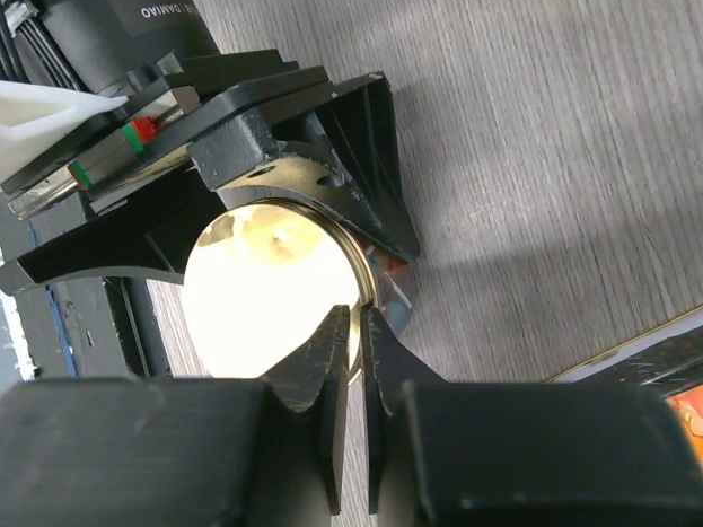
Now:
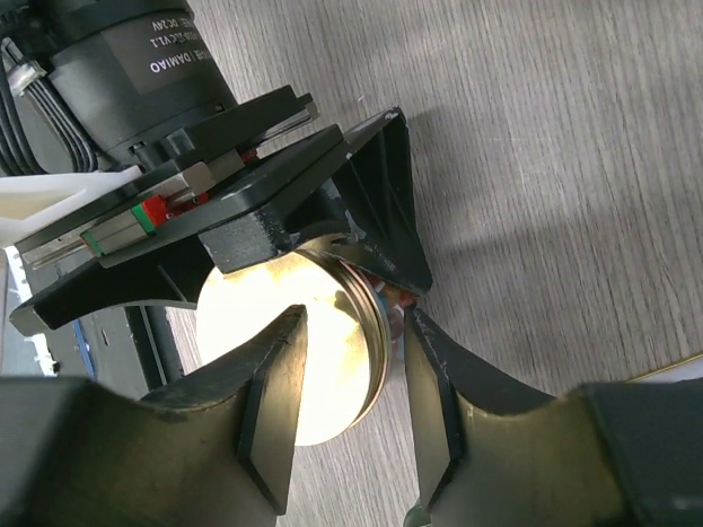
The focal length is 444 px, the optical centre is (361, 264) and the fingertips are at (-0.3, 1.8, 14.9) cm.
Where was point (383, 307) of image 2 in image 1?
[373, 269]
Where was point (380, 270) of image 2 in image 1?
[368, 226]
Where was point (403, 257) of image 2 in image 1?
[390, 221]
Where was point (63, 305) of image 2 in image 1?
[49, 260]
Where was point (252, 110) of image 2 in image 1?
[239, 60]
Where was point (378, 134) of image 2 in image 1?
[363, 89]
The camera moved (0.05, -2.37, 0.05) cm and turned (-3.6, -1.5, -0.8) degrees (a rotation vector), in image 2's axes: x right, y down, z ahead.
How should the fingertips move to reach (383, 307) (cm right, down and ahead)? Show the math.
Same point in image 1: (373, 269)
Lens distortion: small
With the camera's turn undone = (373, 269) rotated by (3.6, 1.5, 0.8) degrees = (385, 241)
Disparity in y = 241 − 307 = -66 px
Pixels from centre = 241 − 264 = -23 px
Depth = (focal length × move down − pixels from centre × move ahead) / disparity = (444 × (-2.37) − (-23) × 0.05) / (-66) = (-1052.28 − (-1.15)) / (-66) = -1051.13 / (-66) = 15.9 cm
Right of the camera = (x − centre x) × depth / focal length = (383 − 361) × 15.9 / 444 = 0.8 cm
Down from the camera = (y − centre y) × depth / focal length = (307 − 264) × 15.9 / 444 = 1.5 cm
Offset = (right, down, depth) − fingertips = (0.8, 1.5, 15.9) − (-0.3, 1.8, 14.9) = (1.1, -0.3, 1.0) cm
If I closed now, would that point be between the fingertips? maybe
